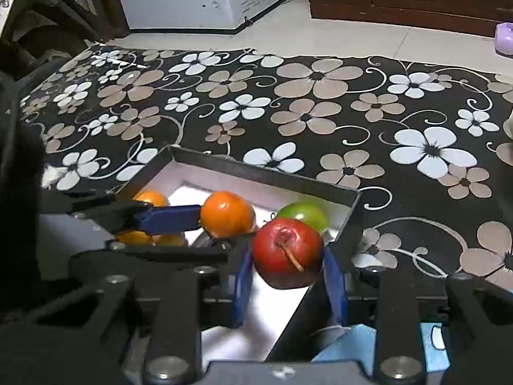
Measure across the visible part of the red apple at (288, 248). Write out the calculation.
True span: about 2.5 cm
Edge pixels: (288, 219), (288, 288)
Apparent span = 288 - 219 = 69 px
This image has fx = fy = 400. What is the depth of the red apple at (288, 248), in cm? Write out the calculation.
Distance from the camera = focal length * true span / apparent span = 400 * 2.5 / 69 = 14.5 cm
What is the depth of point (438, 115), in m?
0.37
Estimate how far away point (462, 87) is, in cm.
40.4
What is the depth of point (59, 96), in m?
0.57
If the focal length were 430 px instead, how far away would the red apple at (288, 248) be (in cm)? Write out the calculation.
Distance from the camera = focal length * true span / apparent span = 430 * 2.5 / 69 = 15.6 cm
